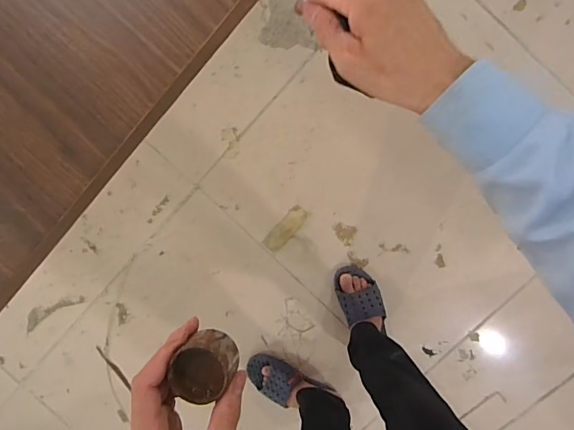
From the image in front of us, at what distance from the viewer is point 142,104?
1.132ft

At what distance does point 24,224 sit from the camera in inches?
14.17

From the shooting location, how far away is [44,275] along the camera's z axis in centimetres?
128.1

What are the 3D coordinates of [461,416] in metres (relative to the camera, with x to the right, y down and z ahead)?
(0.491, 0.572, 1.281)

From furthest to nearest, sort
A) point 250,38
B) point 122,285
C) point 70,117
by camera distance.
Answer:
point 122,285, point 250,38, point 70,117

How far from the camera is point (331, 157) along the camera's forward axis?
3.879ft

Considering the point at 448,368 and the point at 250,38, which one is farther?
the point at 448,368

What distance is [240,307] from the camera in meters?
1.246

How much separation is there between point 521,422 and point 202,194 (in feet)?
3.435

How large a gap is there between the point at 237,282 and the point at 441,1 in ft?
2.953

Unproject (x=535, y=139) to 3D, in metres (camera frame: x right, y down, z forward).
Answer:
(0.163, -0.049, 0.300)

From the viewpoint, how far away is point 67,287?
131.9cm

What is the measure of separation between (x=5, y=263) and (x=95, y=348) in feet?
3.414

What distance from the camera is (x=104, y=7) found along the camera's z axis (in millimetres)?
334

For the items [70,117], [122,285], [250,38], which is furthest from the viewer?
[122,285]

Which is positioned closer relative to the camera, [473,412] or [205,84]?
[205,84]

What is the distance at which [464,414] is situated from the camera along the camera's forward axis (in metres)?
1.281

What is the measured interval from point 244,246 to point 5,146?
2.939 feet

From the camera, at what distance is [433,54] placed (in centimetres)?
30.8

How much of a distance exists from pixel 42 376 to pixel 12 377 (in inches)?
4.11

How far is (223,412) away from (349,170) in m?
0.911

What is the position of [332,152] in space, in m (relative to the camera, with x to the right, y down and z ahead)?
(0.121, -0.165, 1.178)

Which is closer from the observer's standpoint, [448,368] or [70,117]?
[70,117]
